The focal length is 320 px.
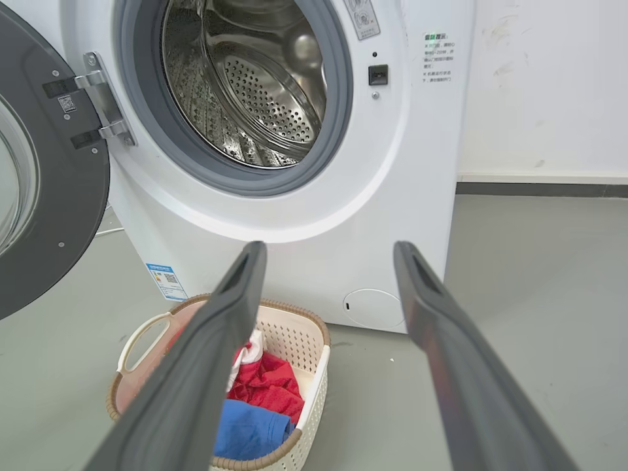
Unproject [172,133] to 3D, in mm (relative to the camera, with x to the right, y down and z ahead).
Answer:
(-229, -166, 527)

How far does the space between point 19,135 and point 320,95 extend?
1.854 feet

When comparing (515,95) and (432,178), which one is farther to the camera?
(515,95)

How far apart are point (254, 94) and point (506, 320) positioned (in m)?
0.756

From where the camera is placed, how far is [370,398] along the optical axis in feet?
1.823

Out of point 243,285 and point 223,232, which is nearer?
point 243,285

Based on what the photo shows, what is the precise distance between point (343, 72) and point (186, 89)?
35.2cm

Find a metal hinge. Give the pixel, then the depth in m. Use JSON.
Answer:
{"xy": [103, 107], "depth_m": 0.494}

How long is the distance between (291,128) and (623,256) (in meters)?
0.854

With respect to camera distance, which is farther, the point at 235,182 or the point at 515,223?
the point at 515,223

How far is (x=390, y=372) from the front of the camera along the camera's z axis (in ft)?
1.927

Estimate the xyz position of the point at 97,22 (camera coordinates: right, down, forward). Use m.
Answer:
(-0.297, -0.292, 0.435)

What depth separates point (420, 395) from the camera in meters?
0.546

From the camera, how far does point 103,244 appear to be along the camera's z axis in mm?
1096

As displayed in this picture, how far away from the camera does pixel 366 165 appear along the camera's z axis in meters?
0.441

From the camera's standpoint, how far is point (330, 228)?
1.645ft

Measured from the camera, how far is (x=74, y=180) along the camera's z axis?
1.575 feet

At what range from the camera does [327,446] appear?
1.652ft

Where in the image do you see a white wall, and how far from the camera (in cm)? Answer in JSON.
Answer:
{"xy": [562, 85], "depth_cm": 77.7}
